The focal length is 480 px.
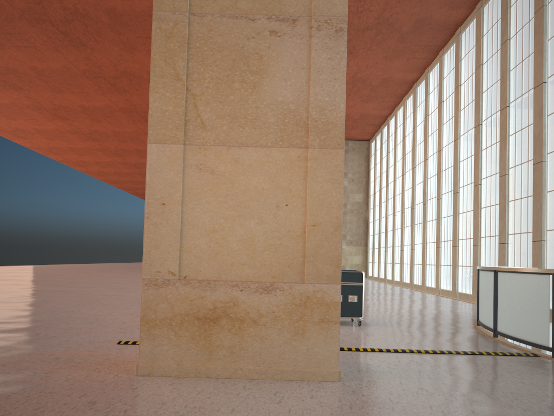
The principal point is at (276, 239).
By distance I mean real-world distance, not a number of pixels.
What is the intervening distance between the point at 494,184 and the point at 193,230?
23016 millimetres

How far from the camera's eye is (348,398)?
20.8 feet

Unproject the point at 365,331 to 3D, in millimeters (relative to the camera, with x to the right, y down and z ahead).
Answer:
(2301, 2384, 12376)

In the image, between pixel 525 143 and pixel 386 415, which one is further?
pixel 525 143

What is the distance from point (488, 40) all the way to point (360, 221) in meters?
35.3

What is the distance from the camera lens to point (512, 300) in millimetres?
10933

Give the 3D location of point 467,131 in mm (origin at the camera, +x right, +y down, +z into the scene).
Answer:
(11896, -6733, 29864)

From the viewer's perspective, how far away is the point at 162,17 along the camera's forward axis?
7.42 metres

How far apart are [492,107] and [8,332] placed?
25690 millimetres

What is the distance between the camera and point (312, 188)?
7317 mm

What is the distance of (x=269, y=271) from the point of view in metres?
7.29

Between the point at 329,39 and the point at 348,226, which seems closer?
the point at 329,39

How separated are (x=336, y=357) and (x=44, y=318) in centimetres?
939

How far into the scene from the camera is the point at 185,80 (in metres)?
7.38

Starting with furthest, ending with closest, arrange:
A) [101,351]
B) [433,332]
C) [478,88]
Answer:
[478,88]
[433,332]
[101,351]

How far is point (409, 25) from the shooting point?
31430mm

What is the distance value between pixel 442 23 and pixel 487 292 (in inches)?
966

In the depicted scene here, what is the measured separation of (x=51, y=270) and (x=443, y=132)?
38.3 meters

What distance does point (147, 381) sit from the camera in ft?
22.6

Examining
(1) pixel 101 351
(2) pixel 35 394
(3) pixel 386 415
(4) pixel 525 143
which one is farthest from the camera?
(4) pixel 525 143

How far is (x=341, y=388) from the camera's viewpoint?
683cm

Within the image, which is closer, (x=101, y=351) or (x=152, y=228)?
(x=152, y=228)

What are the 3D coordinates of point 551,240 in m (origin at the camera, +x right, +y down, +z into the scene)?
(11.73, 0.03, 20.49)
